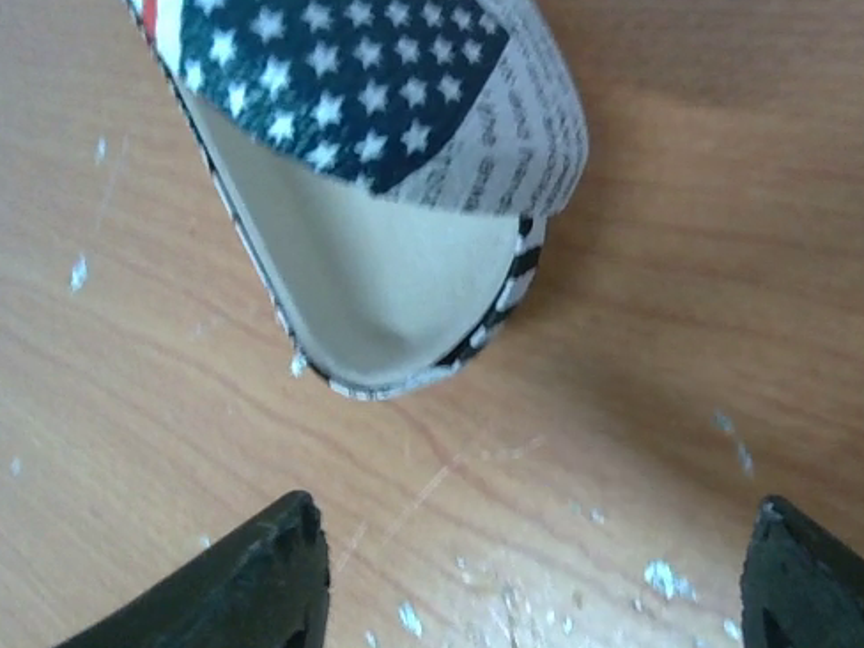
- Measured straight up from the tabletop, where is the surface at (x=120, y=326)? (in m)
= 0.000
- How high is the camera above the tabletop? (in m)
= 0.109
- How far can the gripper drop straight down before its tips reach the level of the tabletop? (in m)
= 0.025
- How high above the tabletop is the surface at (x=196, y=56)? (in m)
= 0.072
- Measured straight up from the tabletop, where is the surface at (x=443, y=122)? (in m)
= 0.053
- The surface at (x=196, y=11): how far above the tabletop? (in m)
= 0.072
